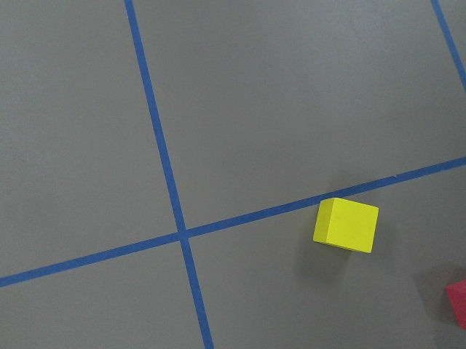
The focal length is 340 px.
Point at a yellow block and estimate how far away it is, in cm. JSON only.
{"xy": [345, 225], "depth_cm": 35.6}
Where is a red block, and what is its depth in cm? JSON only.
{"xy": [455, 290], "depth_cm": 38.3}
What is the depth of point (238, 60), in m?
0.428
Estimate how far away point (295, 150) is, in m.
0.415
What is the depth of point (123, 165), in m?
0.404
